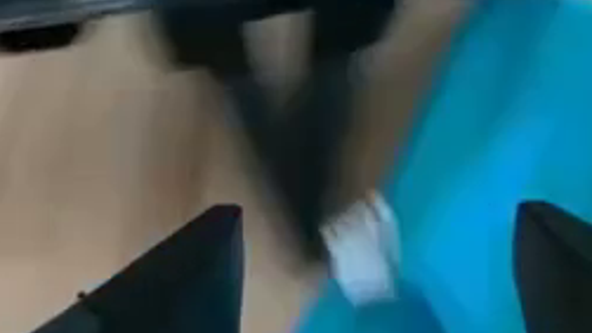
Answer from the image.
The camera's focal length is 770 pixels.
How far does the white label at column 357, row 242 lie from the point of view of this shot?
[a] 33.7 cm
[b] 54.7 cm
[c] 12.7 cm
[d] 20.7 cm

[d] 20.7 cm

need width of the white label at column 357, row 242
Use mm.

20 mm

